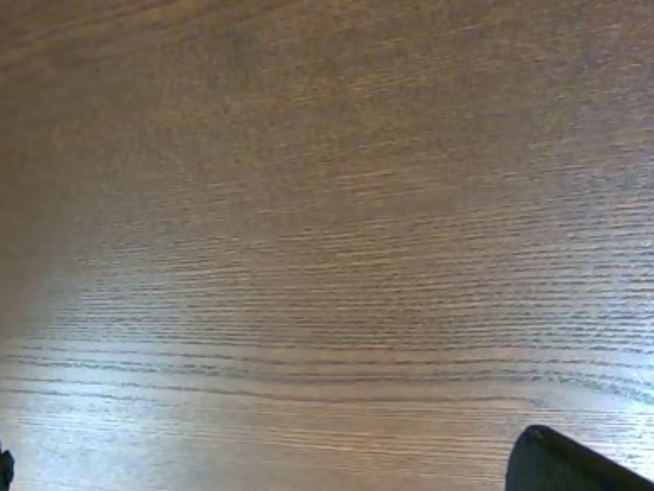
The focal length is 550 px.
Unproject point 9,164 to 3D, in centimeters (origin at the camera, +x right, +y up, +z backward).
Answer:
(-15.6, 4.0, -25.1)

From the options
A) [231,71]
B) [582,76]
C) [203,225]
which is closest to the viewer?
[582,76]

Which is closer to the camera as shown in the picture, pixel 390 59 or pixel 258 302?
pixel 390 59

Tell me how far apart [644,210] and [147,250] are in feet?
0.650

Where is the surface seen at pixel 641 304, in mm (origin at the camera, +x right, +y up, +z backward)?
(111, -21, -210)

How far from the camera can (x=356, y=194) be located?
219 mm

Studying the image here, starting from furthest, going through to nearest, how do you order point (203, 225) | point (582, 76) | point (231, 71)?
point (203, 225), point (231, 71), point (582, 76)

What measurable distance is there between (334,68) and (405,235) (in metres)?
0.069

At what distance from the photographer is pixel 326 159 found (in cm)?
21.7

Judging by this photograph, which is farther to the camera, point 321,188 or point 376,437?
point 376,437

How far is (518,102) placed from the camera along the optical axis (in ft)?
0.641

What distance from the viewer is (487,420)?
0.792ft

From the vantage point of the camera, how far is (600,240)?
0.206 metres

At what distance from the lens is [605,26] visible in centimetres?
18.3

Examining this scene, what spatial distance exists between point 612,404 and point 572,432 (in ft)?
0.066

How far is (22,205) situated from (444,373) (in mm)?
216

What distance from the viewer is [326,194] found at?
0.727 ft

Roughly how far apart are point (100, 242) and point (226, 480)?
0.145 meters

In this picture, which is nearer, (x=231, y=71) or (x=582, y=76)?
(x=582, y=76)

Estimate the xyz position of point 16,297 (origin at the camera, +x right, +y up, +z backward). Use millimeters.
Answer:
(-171, -29, -280)

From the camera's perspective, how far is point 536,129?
0.197 meters

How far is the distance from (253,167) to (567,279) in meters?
0.126

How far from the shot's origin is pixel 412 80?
200mm
